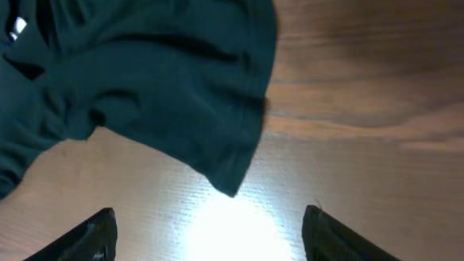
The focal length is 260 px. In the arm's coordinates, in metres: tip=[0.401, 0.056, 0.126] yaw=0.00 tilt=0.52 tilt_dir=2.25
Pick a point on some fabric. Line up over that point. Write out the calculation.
Fabric: pixel (143, 63)
Going straight down, the gripper lands at: (261, 169)
Offset right in the picture: about -0.107 m
Offset up in the picture: about 0.095 m
Picture right, in the arm's axes = (cos(yaw), sin(yaw)) = (cos(0.00), sin(0.00)) = (1.000, 0.000)
Picture up, in the arm's axes = (-sin(yaw), cos(yaw)) = (0.000, 1.000)
Move = offset right * picture right + offset up * picture up = -0.107 * (1.000, 0.000) + 0.095 * (0.000, 1.000) = (-0.107, 0.095) m
Goal = tip + move = (0.401, 0.056) + (-0.107, 0.095) = (0.294, 0.151) m
Distance to move = sqrt((-0.107)^2 + 0.095^2) = 0.143 m
Lined up before the move (within 0.02 m)? 0.143 >= 0.02, so no
